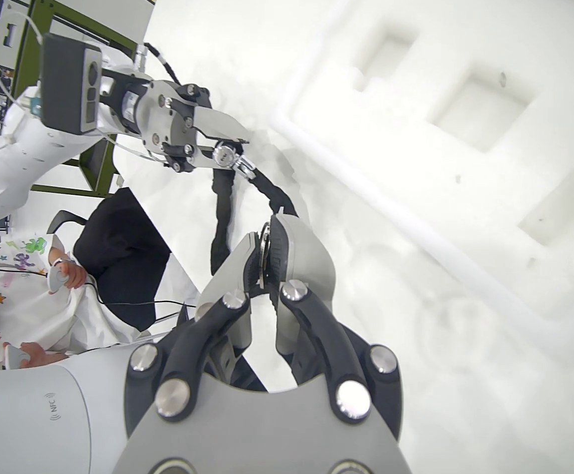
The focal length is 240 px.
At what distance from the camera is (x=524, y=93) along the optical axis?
5.86 inches

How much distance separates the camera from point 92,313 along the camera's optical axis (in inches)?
26.70

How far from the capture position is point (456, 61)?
16.9 cm

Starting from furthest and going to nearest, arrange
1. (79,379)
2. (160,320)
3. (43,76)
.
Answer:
(160,320) → (79,379) → (43,76)

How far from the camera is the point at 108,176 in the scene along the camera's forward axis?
3.199 ft

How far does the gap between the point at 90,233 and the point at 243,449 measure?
2.623 ft

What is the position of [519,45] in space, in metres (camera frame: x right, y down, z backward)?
(0.161, -0.131, -0.146)

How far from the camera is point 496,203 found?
0.162 meters

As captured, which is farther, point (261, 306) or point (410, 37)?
point (261, 306)

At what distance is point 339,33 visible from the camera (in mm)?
212

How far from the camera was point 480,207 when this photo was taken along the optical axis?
0.547 feet

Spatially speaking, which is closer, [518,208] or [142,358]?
[142,358]

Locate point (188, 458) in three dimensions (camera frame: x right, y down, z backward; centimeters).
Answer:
(-2.1, 4.7, -4.7)

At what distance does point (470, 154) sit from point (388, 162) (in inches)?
2.26

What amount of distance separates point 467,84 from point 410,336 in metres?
0.218

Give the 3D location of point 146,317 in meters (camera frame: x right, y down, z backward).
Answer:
(-0.496, 0.283, -0.805)

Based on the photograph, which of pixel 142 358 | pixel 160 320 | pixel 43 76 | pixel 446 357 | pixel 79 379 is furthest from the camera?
pixel 160 320

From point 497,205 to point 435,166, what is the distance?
0.050 m

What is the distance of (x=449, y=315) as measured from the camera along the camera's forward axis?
212 mm

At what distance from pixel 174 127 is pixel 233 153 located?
0.247 ft

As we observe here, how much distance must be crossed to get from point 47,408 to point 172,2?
70.7cm

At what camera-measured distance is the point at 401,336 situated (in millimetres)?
235

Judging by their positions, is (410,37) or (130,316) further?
(130,316)
